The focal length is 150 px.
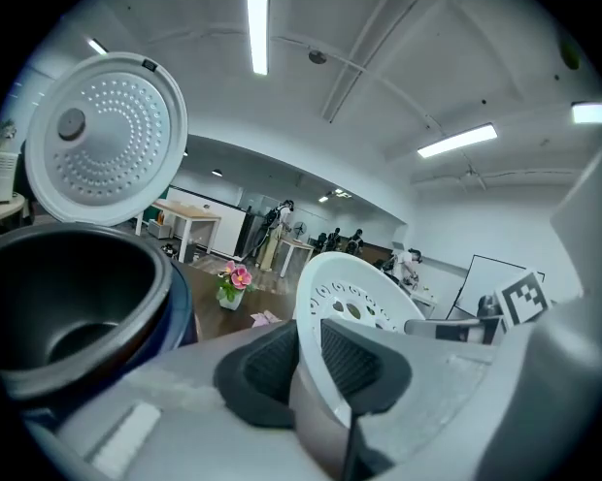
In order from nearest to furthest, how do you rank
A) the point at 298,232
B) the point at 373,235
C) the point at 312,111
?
the point at 312,111 → the point at 373,235 → the point at 298,232

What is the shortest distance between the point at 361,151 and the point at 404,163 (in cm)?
104.2

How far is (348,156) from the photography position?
106.49 inches

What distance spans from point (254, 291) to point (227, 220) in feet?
7.80

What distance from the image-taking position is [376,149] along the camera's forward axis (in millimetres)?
2735

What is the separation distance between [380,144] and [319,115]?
139.0 centimetres

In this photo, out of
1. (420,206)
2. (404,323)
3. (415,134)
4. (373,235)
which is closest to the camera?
(404,323)

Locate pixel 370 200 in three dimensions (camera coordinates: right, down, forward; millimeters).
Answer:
(1460, -865, 2874)

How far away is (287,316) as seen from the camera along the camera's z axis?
1.579ft

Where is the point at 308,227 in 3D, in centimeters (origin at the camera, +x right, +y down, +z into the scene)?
(26.9, -48.5, 539.0)

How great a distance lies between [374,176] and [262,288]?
3090 millimetres

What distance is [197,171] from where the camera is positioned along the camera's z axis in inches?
178.82

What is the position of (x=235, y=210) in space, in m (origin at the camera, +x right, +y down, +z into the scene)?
(-1.202, -0.549, 2.558)

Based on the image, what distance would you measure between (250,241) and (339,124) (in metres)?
3.15

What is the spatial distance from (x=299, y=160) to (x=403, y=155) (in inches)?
80.02

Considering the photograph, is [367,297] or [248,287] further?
[248,287]

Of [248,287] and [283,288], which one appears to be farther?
[283,288]

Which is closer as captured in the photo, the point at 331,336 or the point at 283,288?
the point at 331,336

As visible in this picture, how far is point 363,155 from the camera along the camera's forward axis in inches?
107.63

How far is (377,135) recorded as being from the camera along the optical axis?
2.41 meters

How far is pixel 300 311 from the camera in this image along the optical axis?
0.10 m

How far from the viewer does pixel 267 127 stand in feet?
7.99

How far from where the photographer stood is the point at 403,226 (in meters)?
3.17
